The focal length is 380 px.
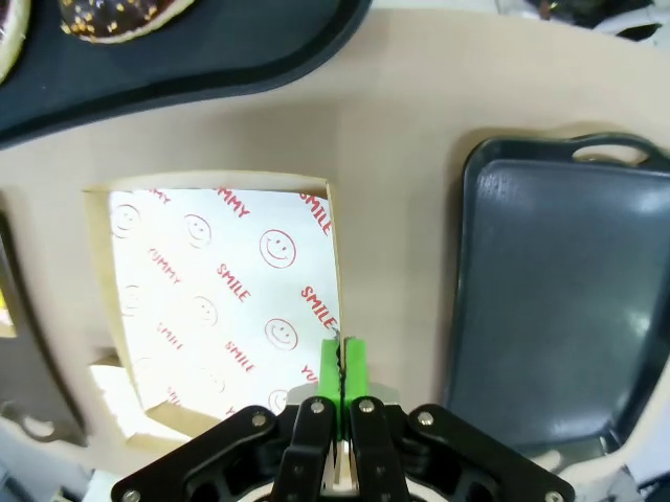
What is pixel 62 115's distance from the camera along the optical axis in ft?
0.90

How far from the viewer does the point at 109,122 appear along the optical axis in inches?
11.02

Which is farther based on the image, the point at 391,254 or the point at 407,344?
the point at 407,344

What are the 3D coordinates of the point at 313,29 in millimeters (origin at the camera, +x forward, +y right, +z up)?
(243, -19, 168)

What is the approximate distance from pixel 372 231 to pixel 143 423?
36.6 centimetres

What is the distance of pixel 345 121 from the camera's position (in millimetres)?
272

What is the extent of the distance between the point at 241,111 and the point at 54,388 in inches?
17.90

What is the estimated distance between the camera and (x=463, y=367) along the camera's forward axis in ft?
1.14

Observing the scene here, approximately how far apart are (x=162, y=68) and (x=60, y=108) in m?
0.12

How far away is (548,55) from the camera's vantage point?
0.24 metres

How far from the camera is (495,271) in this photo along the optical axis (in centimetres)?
30.8

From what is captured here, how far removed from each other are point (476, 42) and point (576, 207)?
16.1cm

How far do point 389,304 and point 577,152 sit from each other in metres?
0.21

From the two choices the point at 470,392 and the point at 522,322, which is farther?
the point at 470,392

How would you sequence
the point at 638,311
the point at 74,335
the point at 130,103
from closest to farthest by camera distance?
1. the point at 130,103
2. the point at 638,311
3. the point at 74,335

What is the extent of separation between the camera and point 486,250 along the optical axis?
0.991 feet

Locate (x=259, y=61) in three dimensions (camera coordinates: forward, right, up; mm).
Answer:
(254, -61, 149)

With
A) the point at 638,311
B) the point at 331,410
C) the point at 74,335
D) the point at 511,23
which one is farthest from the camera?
the point at 74,335

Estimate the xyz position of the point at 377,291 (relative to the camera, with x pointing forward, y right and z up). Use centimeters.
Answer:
(32.2, 3.2, -2.7)

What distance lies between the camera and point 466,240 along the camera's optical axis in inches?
11.33

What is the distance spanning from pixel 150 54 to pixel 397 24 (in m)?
0.20

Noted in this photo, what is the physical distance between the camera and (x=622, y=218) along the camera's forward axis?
28.1 cm

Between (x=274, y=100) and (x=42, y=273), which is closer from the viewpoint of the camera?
(x=274, y=100)
